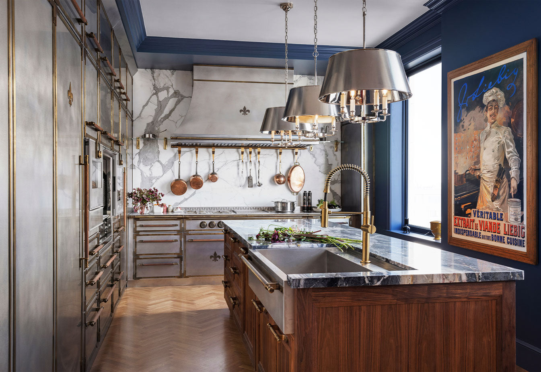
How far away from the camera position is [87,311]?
8.33 ft

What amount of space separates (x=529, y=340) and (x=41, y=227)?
2.98 m

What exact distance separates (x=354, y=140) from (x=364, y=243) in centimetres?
355

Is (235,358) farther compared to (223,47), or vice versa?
(223,47)

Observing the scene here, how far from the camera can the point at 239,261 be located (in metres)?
2.97

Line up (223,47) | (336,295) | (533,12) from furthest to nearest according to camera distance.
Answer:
(223,47) > (533,12) > (336,295)

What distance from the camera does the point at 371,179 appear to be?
16.7ft

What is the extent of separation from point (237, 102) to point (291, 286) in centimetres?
385

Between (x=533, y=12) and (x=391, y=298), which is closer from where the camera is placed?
(x=391, y=298)

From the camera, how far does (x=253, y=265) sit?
7.40 ft

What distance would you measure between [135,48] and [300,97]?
9.22 ft

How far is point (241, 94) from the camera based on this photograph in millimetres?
5113

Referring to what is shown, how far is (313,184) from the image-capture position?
590 cm

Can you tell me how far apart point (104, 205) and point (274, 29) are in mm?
2520

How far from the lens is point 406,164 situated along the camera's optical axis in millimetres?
4727

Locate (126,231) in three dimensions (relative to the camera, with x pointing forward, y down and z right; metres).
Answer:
(4.77, 0.53, -1.65)

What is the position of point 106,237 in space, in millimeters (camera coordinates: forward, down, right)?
(3131, 392, -1239)

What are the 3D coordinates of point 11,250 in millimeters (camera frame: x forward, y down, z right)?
(1371, 214, -858)

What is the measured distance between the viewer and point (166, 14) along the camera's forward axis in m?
3.98

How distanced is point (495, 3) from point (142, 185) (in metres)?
4.27

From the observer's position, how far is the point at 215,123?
495 cm

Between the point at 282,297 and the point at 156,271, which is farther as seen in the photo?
the point at 156,271

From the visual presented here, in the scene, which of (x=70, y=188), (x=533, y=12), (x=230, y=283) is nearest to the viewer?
(x=70, y=188)
